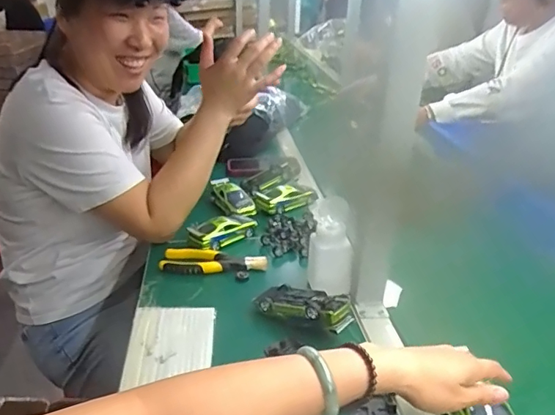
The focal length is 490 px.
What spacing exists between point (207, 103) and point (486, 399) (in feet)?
1.932

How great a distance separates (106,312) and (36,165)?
0.298m

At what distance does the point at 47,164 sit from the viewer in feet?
2.513

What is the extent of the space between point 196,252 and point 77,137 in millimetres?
258

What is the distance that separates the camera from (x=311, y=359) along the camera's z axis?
40.4cm

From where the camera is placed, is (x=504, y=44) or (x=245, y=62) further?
(x=504, y=44)

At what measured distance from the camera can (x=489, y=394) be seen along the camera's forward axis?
457mm

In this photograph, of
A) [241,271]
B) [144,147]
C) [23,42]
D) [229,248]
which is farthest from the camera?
[23,42]

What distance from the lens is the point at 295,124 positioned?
1.724m

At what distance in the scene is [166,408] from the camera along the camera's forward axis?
0.330 m

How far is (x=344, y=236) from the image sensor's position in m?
0.690

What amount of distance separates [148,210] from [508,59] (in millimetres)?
1225

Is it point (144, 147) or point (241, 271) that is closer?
point (241, 271)

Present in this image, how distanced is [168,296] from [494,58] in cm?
137.1

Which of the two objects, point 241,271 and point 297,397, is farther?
point 241,271

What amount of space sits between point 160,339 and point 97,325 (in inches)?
12.49

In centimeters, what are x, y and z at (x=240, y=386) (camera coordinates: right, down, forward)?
(-2.9, 13.8, 36.6)

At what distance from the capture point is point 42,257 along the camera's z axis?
34.22 inches

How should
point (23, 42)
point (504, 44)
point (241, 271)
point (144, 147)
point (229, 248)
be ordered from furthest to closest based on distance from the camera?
point (23, 42) → point (504, 44) → point (144, 147) → point (229, 248) → point (241, 271)

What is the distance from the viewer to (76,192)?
78.3cm

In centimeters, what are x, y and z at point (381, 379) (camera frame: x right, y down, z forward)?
(8.5, 14.4, 41.2)

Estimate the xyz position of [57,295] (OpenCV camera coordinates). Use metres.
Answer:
(-0.412, 0.164, 0.865)

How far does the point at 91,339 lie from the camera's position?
855 mm
